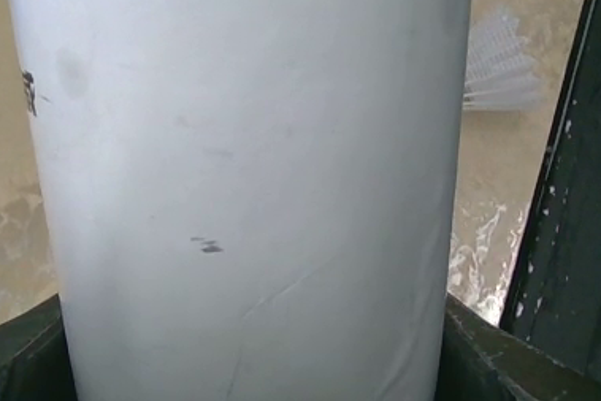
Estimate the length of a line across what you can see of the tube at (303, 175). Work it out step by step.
Real span ≈ 5.5 cm
Opposite edges: (38, 175), (454, 175)
Apparent span = 454 − 38 = 416 px
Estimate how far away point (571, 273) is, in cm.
32.9
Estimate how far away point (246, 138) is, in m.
0.067
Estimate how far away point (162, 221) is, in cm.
7.1
